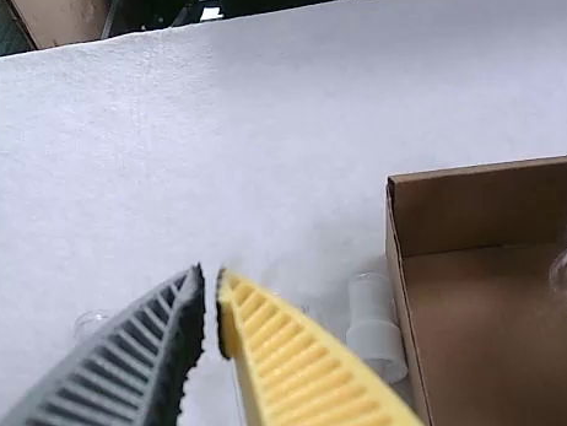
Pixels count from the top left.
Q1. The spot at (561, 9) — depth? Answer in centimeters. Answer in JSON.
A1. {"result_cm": 41.4}

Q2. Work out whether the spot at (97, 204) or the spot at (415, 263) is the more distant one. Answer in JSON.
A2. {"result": "spot at (97, 204)"}

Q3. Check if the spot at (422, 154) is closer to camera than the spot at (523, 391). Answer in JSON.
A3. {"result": false}

